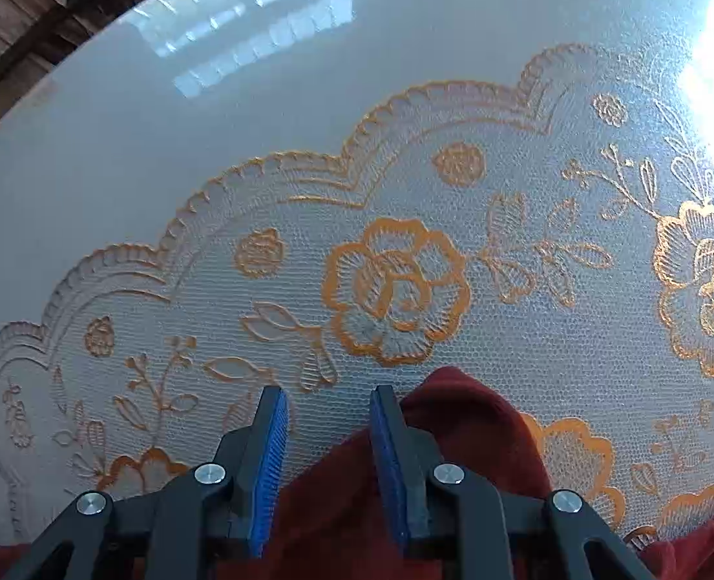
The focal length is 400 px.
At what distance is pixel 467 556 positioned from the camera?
2.36 inches

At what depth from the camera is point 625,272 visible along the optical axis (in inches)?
5.67

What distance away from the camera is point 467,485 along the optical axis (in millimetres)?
80

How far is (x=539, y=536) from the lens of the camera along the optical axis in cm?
7.0

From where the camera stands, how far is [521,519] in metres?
0.074
